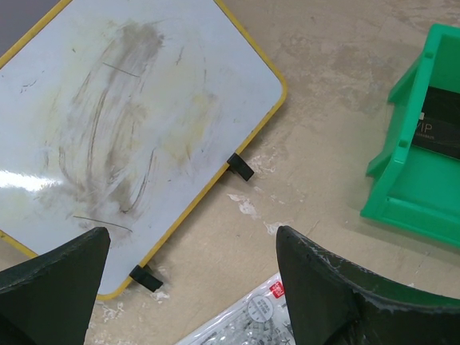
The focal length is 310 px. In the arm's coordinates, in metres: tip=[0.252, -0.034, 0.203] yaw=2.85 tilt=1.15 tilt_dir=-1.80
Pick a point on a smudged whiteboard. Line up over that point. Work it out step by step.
Smudged whiteboard: at (107, 126)
Spot straight below the gripper: (224, 259)
Offset right in the picture: about -0.097 m
Offset up in the picture: about 0.113 m
Picture right, in the arm's axes = (cos(yaw), sin(yaw)) = (cos(2.85), sin(2.85)) = (-0.958, 0.287)
Picture up, in the arm's axes = (-sin(yaw), cos(yaw)) = (-0.287, -0.958)
Move = offset right * picture right + offset up * picture up = -0.097 * (-0.958, 0.287) + 0.113 * (-0.287, -0.958) = (0.060, -0.136) m
Goal = tip + move = (0.252, -0.034) + (0.060, -0.136) = (0.312, -0.170) m
Length of the move = sqrt(0.060^2 + (-0.136)^2) = 0.149 m
Already lined up (within 0.02 m)? 0.149 >= 0.02, so no
